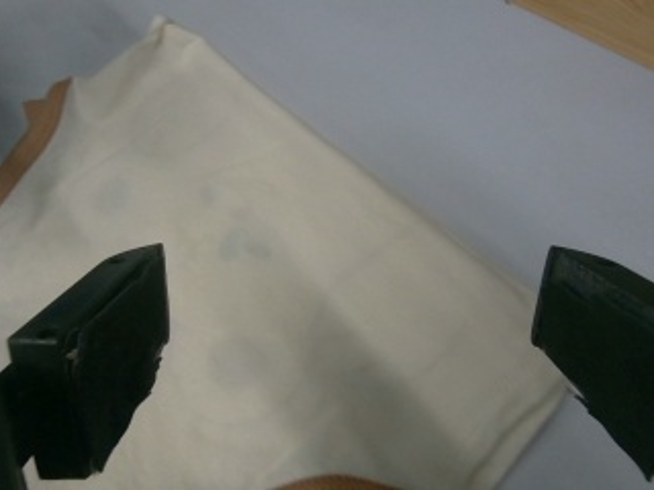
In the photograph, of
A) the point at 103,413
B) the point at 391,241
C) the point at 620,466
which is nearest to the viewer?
the point at 103,413

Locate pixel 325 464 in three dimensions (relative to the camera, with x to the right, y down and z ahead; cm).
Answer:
(0.0, 7.4, 15.0)

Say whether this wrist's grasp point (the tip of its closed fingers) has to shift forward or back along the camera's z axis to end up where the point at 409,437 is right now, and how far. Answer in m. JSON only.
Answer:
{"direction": "forward", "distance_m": 0.040}

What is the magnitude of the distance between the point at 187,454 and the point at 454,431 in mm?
93

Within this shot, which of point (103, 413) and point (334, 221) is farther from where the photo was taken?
point (334, 221)

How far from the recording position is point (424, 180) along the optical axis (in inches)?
8.05

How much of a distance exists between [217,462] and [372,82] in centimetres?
19.5

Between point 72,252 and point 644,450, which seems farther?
point 72,252

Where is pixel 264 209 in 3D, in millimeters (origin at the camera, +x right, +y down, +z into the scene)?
(-29, -17, 205)

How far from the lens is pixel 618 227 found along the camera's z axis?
0.608ft

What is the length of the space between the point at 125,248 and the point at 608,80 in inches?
9.76

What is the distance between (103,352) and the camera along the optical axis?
0.07 meters

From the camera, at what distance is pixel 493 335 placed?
16.7 centimetres

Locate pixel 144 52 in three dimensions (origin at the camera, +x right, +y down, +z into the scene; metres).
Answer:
(-0.115, -0.122, 0.273)

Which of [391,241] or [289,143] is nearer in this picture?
[391,241]

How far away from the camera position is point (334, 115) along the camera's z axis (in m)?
0.23

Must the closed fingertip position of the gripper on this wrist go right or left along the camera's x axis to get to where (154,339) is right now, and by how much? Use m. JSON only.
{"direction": "left", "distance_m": 0.037}

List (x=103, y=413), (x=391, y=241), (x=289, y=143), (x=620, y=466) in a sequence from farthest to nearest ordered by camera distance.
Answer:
(x=289, y=143), (x=391, y=241), (x=620, y=466), (x=103, y=413)

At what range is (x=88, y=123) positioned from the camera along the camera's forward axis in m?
0.24

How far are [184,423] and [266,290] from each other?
0.193ft

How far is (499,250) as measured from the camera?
18.4 cm

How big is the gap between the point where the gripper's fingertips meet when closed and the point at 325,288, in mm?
71

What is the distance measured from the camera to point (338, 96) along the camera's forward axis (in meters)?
0.24

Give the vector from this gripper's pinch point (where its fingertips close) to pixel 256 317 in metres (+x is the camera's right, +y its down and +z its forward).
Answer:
(-0.032, 0.023, 0.066)

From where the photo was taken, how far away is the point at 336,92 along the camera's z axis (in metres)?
0.24

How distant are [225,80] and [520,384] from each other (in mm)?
212
